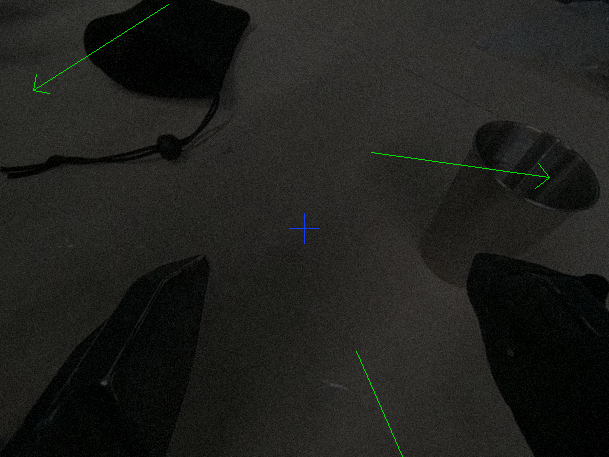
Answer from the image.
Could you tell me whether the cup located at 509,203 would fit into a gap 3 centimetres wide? No.
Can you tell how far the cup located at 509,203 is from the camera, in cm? 16.7 centimetres.
